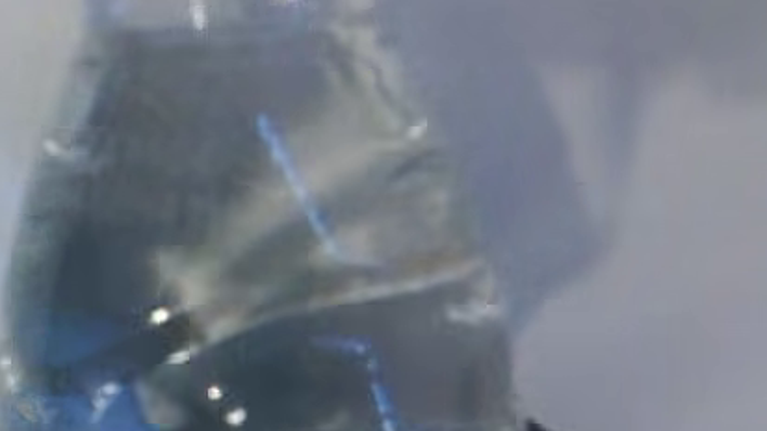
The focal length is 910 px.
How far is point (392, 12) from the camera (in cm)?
11.8
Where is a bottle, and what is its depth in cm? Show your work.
Location: (218, 145)
Edge pixels: (10, 274), (489, 274)
Span in pixels = 489 - 10 = 479 px
True span ≈ 6.7 cm
Distance from the camera = focal length · true span / span in pixels = 910 · 6.7 / 479 = 12.7 cm
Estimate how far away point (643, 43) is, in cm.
12.3
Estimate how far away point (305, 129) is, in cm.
12.1
